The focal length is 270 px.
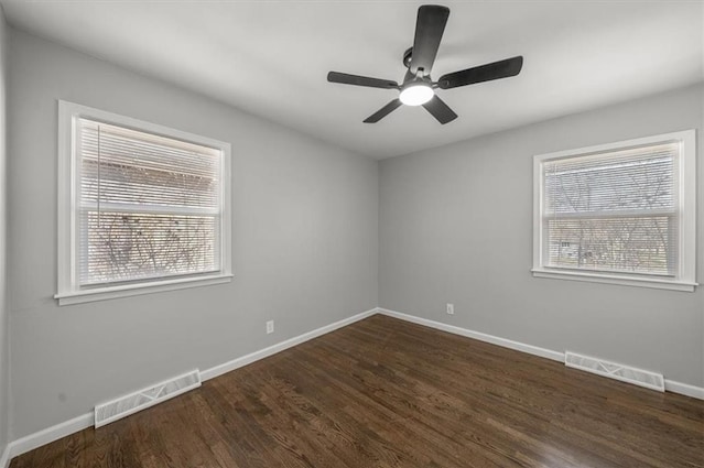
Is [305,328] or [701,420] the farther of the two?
[305,328]

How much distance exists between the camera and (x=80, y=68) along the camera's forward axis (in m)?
1.82

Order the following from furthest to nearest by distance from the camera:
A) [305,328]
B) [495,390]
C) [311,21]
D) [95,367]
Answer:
[305,328] → [495,390] → [95,367] → [311,21]

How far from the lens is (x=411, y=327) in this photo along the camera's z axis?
12.3ft

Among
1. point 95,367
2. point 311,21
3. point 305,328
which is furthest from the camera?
point 305,328

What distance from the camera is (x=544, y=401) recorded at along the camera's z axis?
6.96 feet

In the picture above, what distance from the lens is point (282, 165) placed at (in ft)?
9.99

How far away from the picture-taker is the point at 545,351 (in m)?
2.84

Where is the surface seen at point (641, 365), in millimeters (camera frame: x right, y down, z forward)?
(2570, 1165, 2386)

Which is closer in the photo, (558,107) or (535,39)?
(535,39)

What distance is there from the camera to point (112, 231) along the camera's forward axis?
1.95 meters

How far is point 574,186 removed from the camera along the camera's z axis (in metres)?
2.74

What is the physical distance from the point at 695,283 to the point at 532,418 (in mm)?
1761

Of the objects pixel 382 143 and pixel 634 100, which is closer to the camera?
pixel 634 100

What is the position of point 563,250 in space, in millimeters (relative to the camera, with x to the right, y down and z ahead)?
(2211, 174, 2813)

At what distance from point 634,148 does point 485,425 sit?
2.72 m

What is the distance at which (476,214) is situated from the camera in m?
3.36

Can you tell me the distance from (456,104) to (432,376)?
2539 mm

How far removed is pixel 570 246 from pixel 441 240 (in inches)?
54.1

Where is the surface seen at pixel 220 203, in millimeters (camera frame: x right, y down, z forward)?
(-1235, -289, 2525)

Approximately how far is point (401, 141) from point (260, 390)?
316 cm

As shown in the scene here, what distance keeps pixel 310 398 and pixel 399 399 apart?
720 mm

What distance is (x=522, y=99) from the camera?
2423 mm
